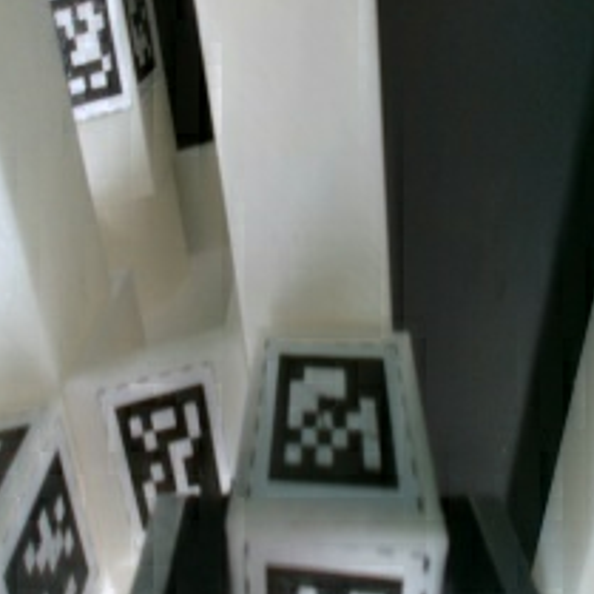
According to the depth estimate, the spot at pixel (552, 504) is 22.5 cm from the camera.
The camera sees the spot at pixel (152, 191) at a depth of 18.5 cm.
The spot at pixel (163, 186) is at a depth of 19.1 cm.
